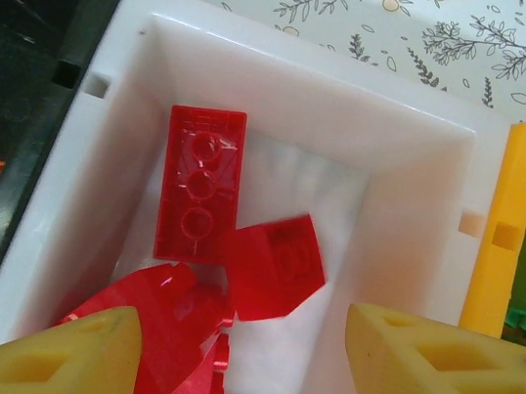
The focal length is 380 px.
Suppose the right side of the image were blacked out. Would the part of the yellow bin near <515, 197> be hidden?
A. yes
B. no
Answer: A. yes
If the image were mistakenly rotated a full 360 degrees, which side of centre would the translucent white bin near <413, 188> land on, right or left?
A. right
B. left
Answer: A. right
